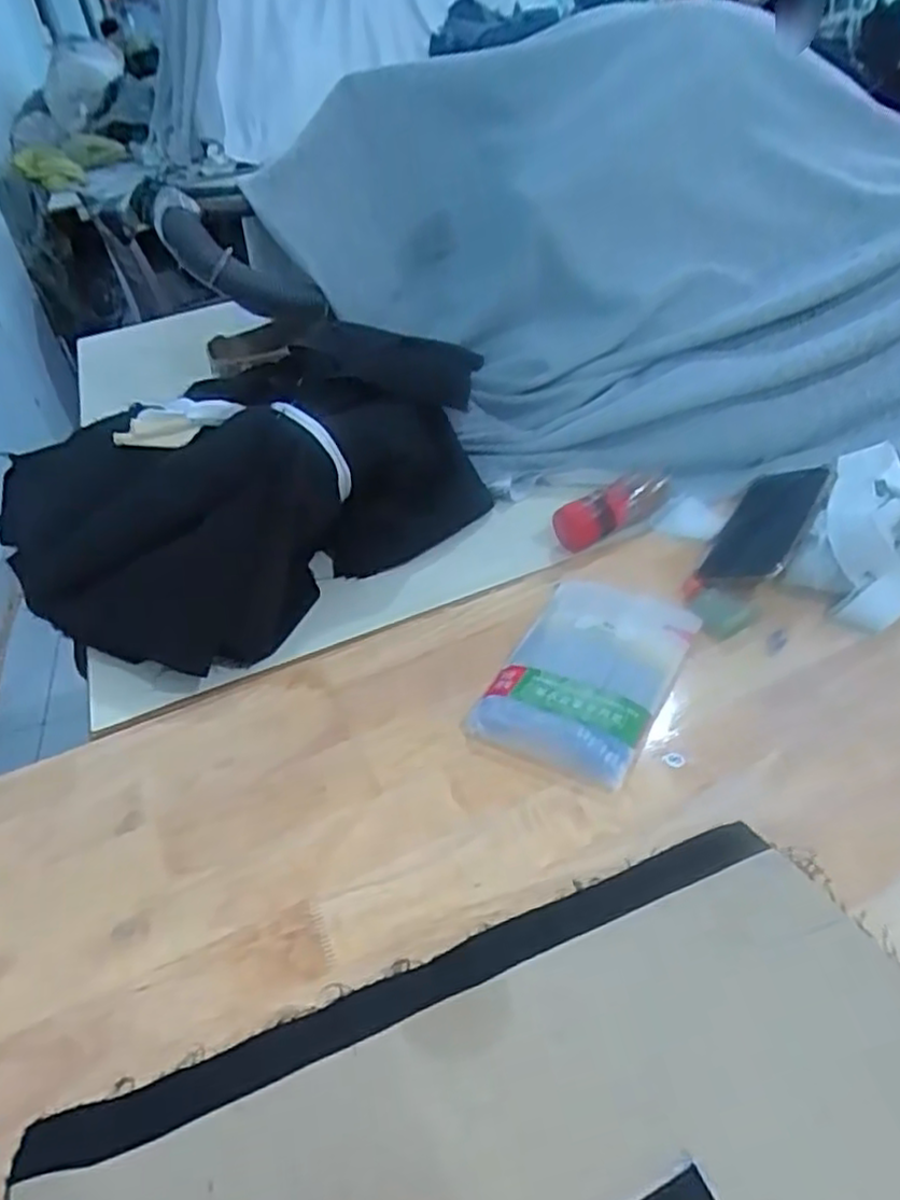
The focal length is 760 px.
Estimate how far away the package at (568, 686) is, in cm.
54.7
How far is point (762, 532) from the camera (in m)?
0.61
